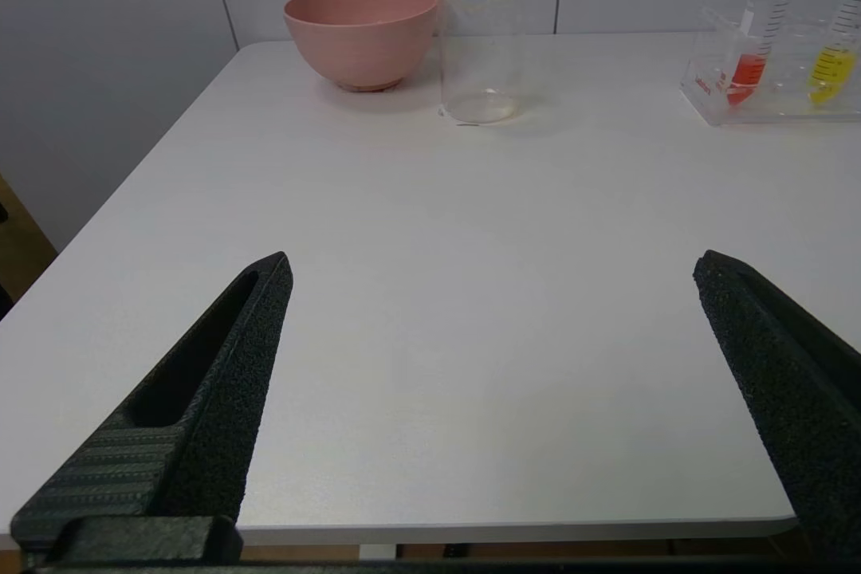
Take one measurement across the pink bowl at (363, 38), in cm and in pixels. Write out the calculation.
True size ≈ 12.6 cm
Opposite edges: (296, 45), (430, 45)
Size in pixels = 430 − 296 = 134 px
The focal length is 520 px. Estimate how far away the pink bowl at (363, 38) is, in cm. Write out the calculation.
Distance from the camera = focal length × true size / size in pixels = 520 × 12.6 / 134 = 48.9 cm
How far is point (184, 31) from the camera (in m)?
0.64
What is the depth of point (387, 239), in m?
0.35
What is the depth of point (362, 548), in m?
0.22
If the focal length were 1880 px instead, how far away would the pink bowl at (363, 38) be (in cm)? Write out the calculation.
Distance from the camera = focal length × true size / size in pixels = 1880 × 12.6 / 134 = 176.8 cm
